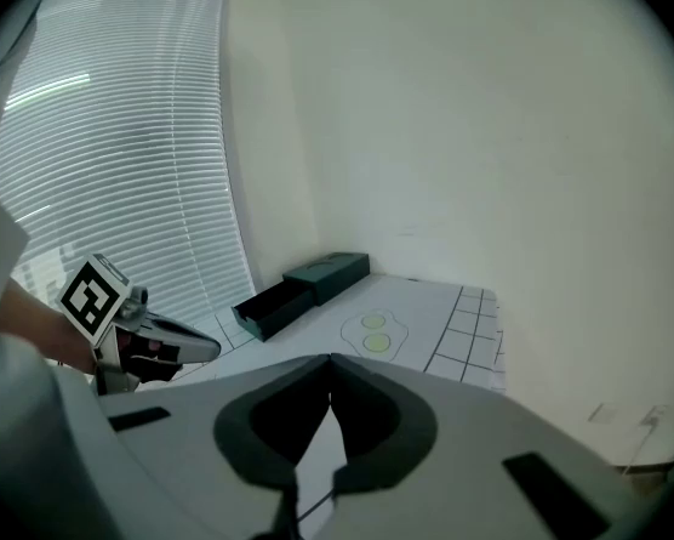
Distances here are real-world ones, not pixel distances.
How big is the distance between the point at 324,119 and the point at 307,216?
0.364 metres

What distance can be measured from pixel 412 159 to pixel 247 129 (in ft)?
1.763

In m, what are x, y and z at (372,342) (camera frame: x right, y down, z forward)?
(0.061, 0.124, 0.297)

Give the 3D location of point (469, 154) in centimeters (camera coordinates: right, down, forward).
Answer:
(28.9, -24.7, 30.8)

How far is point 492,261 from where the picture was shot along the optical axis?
0.343 meters

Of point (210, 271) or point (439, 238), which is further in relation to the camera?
point (210, 271)

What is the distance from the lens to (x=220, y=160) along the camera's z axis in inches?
18.29

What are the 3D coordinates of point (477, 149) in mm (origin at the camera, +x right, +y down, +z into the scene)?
(300, -254, 293)

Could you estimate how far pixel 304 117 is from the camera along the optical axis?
0.576 meters

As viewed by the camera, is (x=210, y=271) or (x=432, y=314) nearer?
(x=432, y=314)

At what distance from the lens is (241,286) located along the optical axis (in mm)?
569

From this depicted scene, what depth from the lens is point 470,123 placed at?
0.277 m

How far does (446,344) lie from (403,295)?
18.1cm

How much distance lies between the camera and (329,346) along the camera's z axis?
307 millimetres

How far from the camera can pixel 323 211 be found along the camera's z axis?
0.679m

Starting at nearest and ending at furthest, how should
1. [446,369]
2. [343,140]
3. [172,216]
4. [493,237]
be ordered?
[446,369] < [493,237] < [172,216] < [343,140]

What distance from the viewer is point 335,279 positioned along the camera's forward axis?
0.481 m

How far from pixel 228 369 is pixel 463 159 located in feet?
2.074

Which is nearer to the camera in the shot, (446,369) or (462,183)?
(446,369)

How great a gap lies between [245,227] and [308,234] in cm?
25.1

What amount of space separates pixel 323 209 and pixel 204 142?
468 mm

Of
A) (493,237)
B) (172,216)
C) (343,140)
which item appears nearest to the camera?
(493,237)

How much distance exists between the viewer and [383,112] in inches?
15.53
